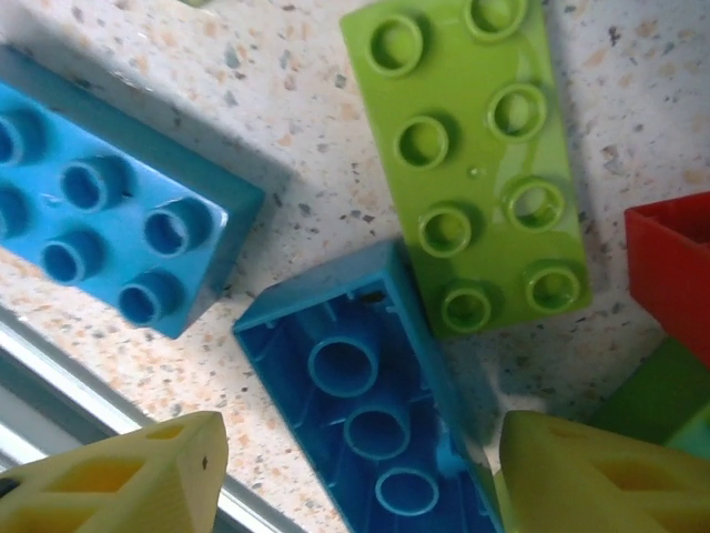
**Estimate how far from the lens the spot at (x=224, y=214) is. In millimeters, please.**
78 mm

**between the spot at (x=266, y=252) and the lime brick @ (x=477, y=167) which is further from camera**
the spot at (x=266, y=252)

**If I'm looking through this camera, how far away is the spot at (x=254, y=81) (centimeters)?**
8.7 cm

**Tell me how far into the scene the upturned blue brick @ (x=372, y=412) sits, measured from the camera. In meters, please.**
0.097 m

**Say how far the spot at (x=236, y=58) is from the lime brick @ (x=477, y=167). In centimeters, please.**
5.2 cm

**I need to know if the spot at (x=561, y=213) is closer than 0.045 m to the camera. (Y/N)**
N

